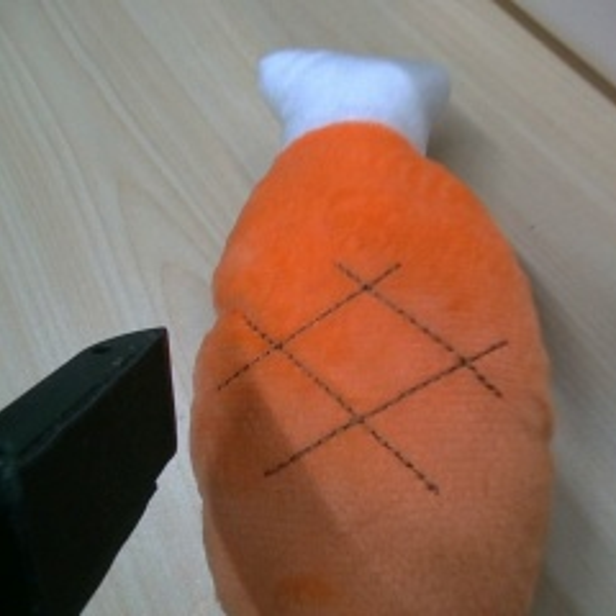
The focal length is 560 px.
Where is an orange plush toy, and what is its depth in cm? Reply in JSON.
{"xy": [370, 409], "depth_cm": 9.7}
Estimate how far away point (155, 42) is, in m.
0.218
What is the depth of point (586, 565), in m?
0.127
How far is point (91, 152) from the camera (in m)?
0.198
